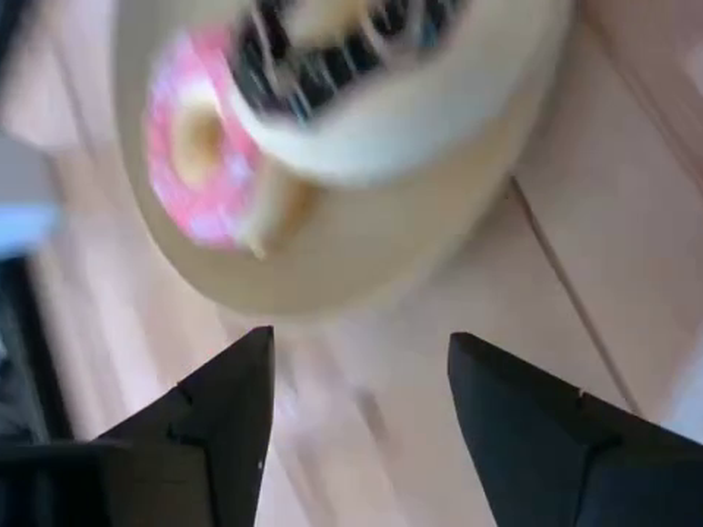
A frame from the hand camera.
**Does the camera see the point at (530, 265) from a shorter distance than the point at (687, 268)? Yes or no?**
no

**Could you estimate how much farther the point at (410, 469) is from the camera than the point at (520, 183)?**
1.2 inches.

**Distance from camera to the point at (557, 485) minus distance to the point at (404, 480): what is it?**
Approximately -4.0 inches.

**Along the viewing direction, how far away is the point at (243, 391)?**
Around 2.9 inches.

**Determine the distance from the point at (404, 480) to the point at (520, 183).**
Around 4.3 inches.

